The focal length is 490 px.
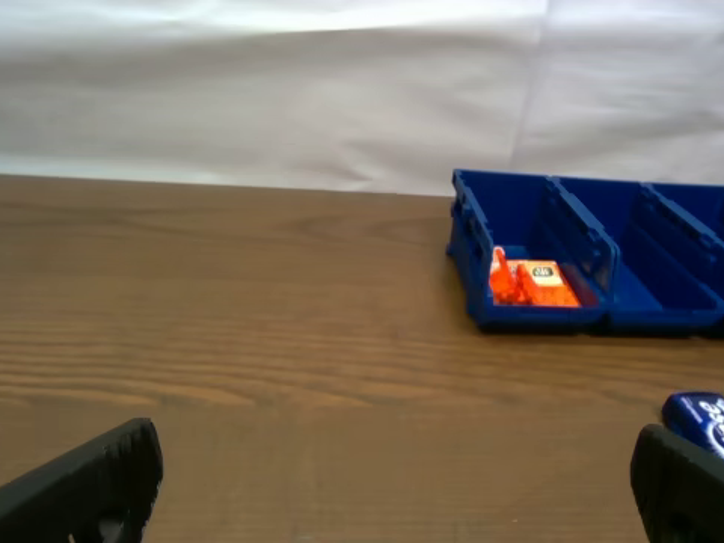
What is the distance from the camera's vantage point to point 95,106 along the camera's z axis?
22.00 inches

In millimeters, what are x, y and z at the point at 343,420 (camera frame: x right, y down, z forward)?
(-11, 94, 311)

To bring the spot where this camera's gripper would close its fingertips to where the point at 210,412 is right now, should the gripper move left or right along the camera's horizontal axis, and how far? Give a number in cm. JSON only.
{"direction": "left", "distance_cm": 10.0}

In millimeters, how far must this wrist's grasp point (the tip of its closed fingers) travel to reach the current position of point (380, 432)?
219

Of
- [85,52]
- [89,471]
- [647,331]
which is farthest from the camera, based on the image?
[85,52]

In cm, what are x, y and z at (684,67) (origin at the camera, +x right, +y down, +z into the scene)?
(36.5, -23.1, 53.1)

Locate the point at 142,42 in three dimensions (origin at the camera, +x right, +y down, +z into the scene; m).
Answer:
(-0.231, -0.241, 0.525)

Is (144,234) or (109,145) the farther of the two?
(109,145)

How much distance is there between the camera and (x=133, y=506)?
9.4 cm

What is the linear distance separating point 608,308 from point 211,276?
33.1 centimetres

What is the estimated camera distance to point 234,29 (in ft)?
1.696

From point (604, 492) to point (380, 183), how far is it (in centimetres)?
42.5

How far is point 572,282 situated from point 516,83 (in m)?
0.261

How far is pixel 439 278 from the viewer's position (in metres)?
0.457

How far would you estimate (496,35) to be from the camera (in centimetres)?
51.5

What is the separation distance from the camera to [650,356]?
377mm

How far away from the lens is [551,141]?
1.891 feet

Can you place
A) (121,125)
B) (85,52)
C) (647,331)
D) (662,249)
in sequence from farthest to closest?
(121,125), (85,52), (662,249), (647,331)

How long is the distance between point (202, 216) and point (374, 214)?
189 millimetres

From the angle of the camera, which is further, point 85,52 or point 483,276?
point 85,52

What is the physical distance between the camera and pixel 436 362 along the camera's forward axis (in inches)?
14.18

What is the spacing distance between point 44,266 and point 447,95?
0.436 metres

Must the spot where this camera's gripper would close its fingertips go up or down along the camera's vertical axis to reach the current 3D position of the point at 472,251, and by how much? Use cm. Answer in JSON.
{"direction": "up", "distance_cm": 5.3}

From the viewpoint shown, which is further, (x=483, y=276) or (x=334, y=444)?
(x=483, y=276)

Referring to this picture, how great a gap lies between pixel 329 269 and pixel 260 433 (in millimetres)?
194

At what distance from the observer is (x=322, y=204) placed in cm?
58.1

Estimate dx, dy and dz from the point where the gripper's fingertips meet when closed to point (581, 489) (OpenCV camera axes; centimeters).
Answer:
(12.3, 9.1, 18.0)
